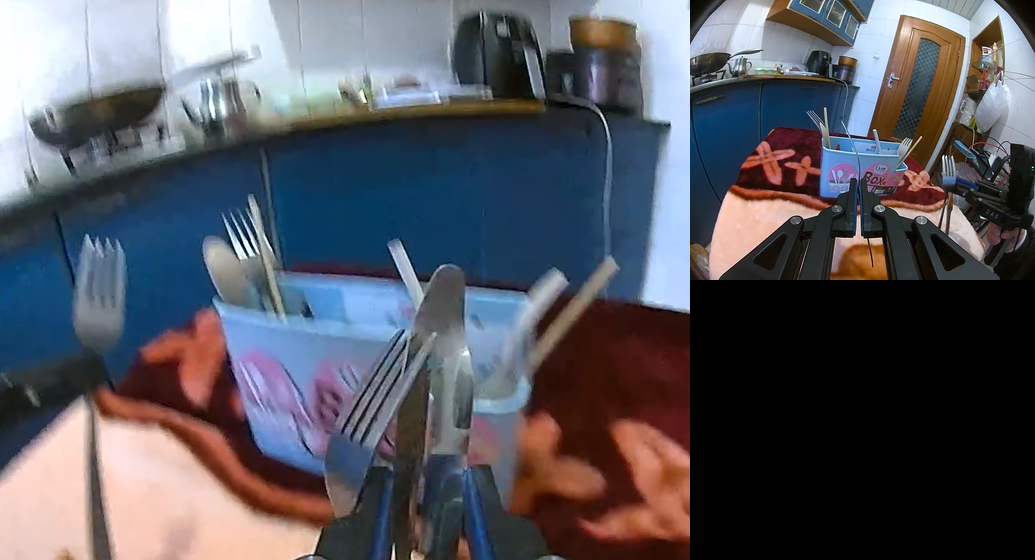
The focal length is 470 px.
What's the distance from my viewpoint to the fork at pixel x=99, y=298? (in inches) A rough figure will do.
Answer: Estimated at 8 inches.
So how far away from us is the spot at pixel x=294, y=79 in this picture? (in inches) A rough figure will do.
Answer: Around 50 inches.
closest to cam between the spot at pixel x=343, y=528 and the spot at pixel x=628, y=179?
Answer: The spot at pixel x=343, y=528 is nearer.
